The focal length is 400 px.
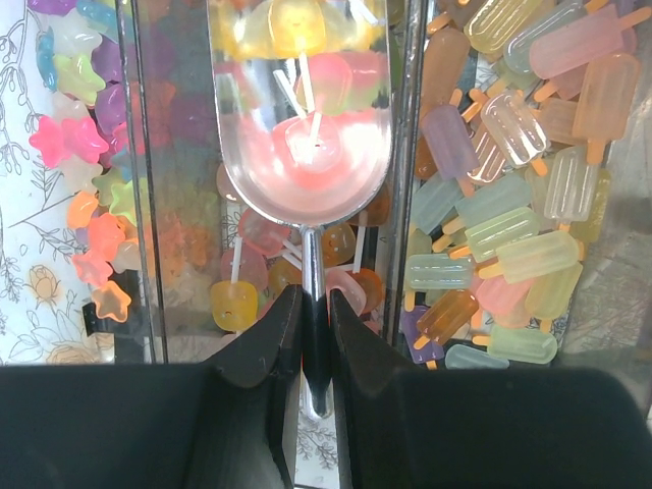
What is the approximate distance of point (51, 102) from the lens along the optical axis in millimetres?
184

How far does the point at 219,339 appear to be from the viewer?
192 millimetres

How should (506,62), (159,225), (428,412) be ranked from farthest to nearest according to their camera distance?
(159,225) → (506,62) → (428,412)

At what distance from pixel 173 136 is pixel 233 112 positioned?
0.167 feet

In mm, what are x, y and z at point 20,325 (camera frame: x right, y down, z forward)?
(-169, 44, 224)

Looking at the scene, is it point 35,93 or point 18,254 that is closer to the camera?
point 35,93

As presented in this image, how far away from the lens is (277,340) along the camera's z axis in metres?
0.094

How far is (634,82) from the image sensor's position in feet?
0.455

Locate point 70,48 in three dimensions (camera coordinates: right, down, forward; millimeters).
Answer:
(-102, -82, 163)

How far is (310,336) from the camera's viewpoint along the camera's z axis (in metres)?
0.121

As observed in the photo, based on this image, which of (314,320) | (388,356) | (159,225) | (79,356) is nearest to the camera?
(388,356)

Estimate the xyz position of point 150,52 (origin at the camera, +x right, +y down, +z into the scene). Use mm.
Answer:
(-64, -75, 151)

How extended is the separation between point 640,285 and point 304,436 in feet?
0.568

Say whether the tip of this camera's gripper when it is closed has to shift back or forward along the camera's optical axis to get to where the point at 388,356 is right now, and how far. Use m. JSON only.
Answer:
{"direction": "back", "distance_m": 0.065}

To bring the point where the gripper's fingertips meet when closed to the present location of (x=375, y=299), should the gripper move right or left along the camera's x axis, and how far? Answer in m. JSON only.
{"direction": "right", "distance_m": 0.026}

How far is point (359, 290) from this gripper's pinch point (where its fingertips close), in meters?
0.024

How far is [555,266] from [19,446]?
0.170 meters

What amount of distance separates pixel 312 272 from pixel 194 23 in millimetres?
107

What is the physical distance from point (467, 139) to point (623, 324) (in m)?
0.109

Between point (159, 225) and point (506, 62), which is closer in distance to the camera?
point (506, 62)

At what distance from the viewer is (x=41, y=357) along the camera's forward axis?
229mm

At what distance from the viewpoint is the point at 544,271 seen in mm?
156

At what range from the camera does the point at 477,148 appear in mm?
148

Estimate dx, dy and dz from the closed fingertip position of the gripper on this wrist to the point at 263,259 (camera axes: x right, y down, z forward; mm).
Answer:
(-23, -13, 26)

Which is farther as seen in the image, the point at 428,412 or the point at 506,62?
the point at 506,62

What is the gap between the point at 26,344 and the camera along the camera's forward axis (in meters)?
0.228

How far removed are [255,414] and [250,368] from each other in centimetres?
2.9
